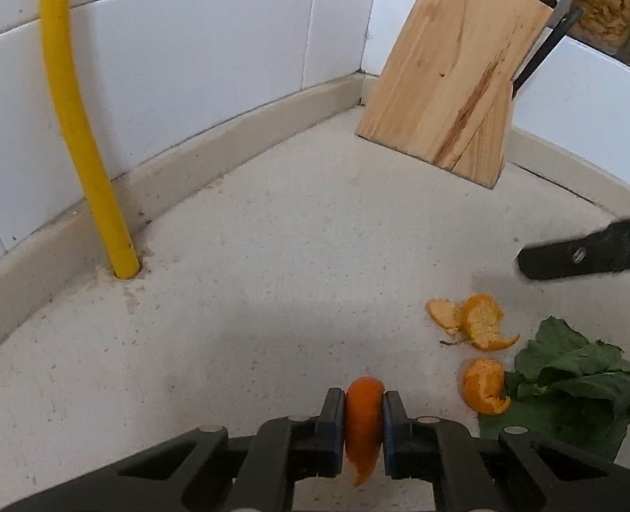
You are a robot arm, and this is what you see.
Question: How far is the speckled counter near [279, 276] from me, looking through this camera?
Answer: 26.0cm

Question: Taking depth into account, what's the distance between the green leaf near [571, 390] and pixel [481, 493]?
Answer: 16.5cm

Question: Where along the depth axis is pixel [481, 493], counting from the camera?
Answer: 5.9cm

